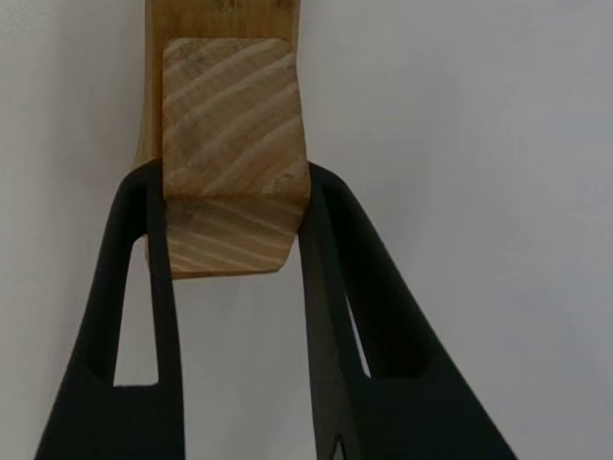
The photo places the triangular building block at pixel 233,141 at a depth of 11.6 cm.
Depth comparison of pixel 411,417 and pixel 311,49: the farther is pixel 311,49.
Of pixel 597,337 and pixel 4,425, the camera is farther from pixel 597,337.
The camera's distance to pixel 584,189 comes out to 21.4 cm.
